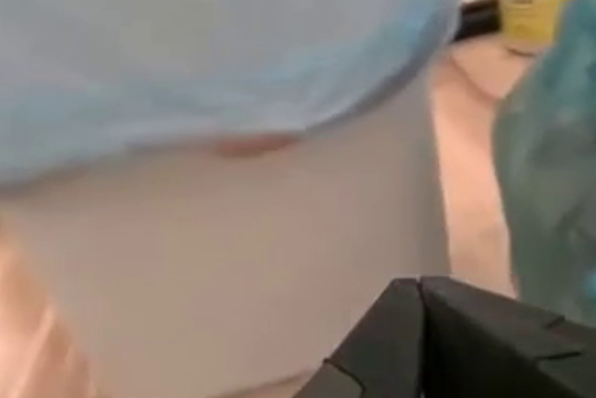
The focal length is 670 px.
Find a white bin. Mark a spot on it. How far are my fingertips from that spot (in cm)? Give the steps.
Where the fingertips would meet: pixel (417, 302), depth ≈ 10.9 cm
White bin: pixel (215, 262), depth ≈ 28.0 cm
Ahead = object depth − fingertip depth = 28.0 − 10.9 = 17.1 cm
Right of the fingertips ≈ -6.8 cm
Down from the fingertips ≈ 1.3 cm
Distance = √(ahead² + right² + down²) = √(17.1² + (-6.8)² + 1.3²) = 18.4 cm
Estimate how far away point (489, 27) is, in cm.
74.7
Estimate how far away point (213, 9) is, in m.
0.222
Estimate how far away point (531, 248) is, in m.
0.256
